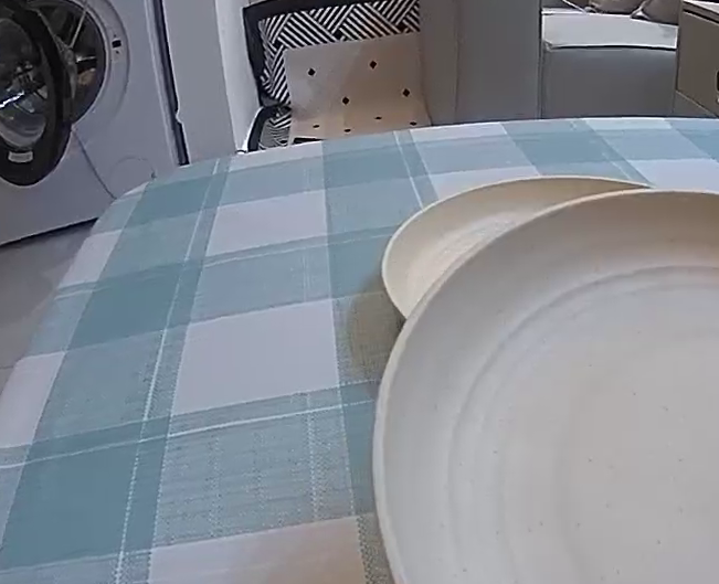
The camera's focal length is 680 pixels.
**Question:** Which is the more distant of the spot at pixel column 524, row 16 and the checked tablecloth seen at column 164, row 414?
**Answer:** Of the pair the spot at pixel column 524, row 16 and the checked tablecloth seen at column 164, row 414, the one farther out is the spot at pixel column 524, row 16.

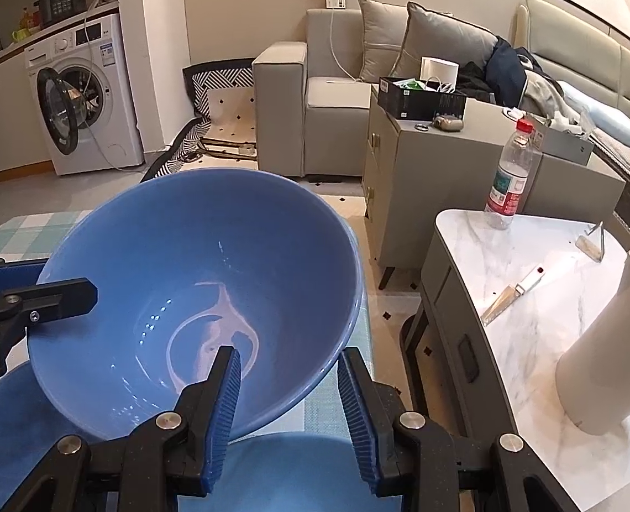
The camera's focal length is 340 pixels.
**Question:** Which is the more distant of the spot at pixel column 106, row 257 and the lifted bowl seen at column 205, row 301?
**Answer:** Of the pair the spot at pixel column 106, row 257 and the lifted bowl seen at column 205, row 301, the one farther out is the lifted bowl seen at column 205, row 301.

